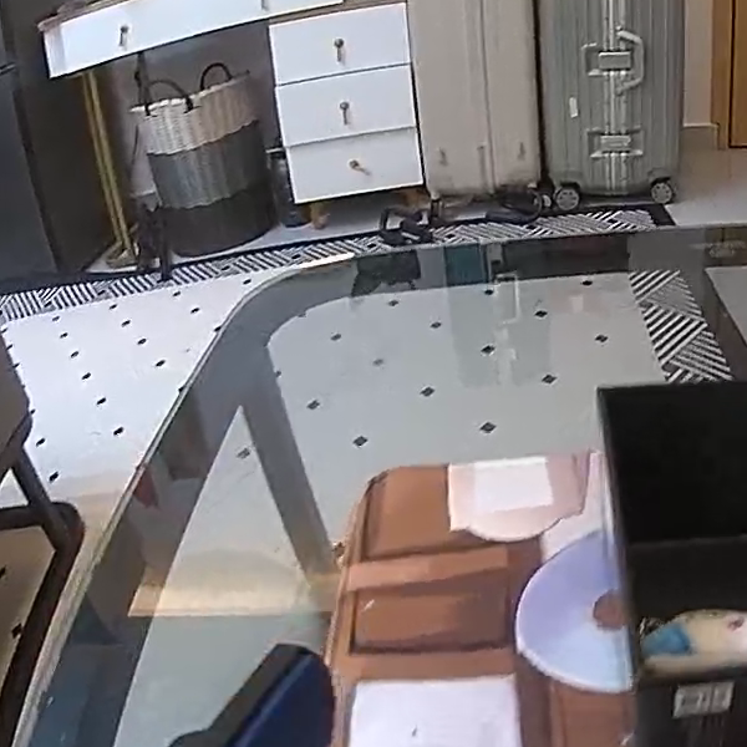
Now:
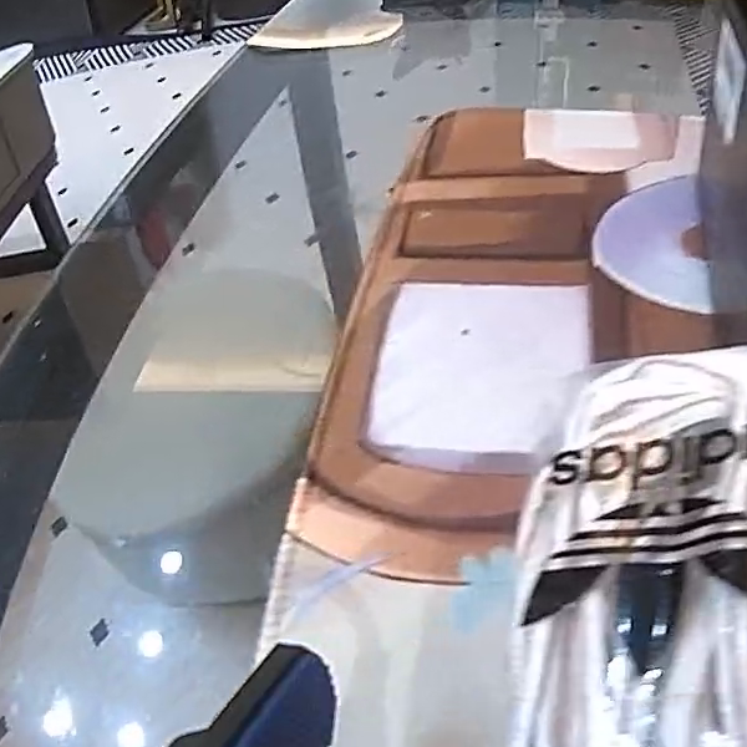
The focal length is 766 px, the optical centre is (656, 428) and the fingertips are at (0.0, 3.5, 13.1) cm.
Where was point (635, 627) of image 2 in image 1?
out of view
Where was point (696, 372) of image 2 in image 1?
out of view
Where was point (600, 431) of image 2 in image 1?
out of view
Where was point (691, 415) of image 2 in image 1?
out of view
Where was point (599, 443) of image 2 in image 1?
out of view
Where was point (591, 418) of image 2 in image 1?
out of view
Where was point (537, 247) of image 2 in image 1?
[468, 634]
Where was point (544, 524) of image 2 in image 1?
out of view
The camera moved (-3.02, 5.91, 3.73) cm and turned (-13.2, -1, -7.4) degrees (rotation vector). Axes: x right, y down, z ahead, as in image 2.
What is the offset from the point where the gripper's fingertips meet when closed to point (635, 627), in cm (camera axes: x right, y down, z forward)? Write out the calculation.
Same point in image 1: out of view, so can't triangulate
Estimated depth ≈ 11.6 cm
Right of the camera = (x - centre x) · depth / focal length = (635 - 656) · 11.6 / 766 = -0.3 cm
Down from the camera = (y - centre y) · depth / focal length = (627 - 428) · 11.6 / 766 = 3.0 cm
From the fingertips = (right, down, depth) - fingertips = (-0.3, 3.0, 11.6) - (0.0, 3.5, 13.1) = (-0.3, -0.5, -1.5) cm
Would the fingertips close on that exact spot? yes
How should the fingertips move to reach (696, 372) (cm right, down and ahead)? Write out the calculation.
Same point in image 1: out of view, so can't triangulate
Estimated depth ≈ 14.9 cm
Right of the camera = (x - centre x) · depth / focal length = (696 - 656) · 14.9 / 766 = 0.8 cm
Down from the camera = (y - centre y) · depth / focal length = (372 - 428) · 14.9 / 766 = -1.1 cm
From the fingertips = (right, down, depth) - fingertips = (0.8, -1.1, 14.9) - (0.0, 3.5, 13.1) = (0.8, -4.6, 1.8) cm
Would the fingertips close on that exact spot? no
